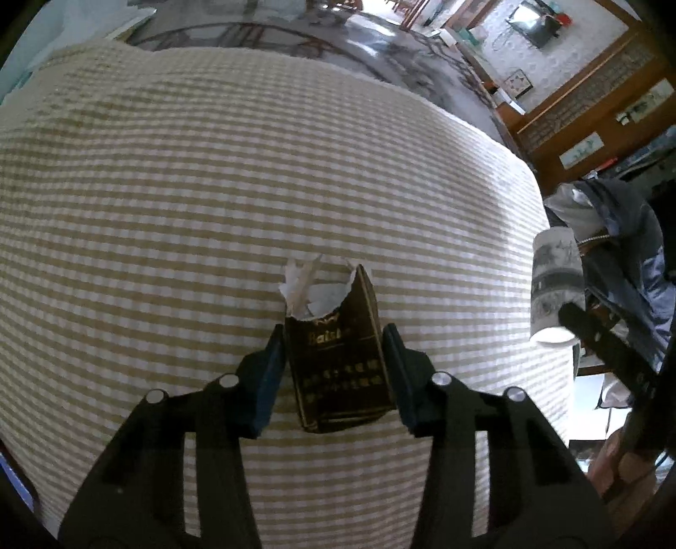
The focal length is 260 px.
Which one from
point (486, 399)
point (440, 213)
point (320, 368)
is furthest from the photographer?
point (440, 213)

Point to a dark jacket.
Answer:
(617,237)

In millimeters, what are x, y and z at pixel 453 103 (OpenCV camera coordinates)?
(169, -233, 295)

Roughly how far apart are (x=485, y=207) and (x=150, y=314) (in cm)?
29.2

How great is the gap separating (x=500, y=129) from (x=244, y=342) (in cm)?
47.1

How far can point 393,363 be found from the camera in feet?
0.30

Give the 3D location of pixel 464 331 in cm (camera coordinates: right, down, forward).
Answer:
(9.6, 5.0, 17.5)

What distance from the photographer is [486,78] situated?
5.899 ft

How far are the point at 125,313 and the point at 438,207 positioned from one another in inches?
9.26

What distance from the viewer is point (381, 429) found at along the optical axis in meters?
0.13

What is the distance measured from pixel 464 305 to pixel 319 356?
0.427 feet

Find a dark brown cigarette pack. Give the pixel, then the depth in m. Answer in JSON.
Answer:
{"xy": [338, 359], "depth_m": 0.105}

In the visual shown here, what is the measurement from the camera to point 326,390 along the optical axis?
0.10 m

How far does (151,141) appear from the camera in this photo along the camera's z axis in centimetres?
13.4

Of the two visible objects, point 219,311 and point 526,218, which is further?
point 526,218

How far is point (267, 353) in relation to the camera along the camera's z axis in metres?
0.10

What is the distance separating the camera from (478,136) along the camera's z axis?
0.28 m

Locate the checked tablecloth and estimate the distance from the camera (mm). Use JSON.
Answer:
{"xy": [211, 190], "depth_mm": 142}

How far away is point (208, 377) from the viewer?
113 mm

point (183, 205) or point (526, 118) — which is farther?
point (526, 118)
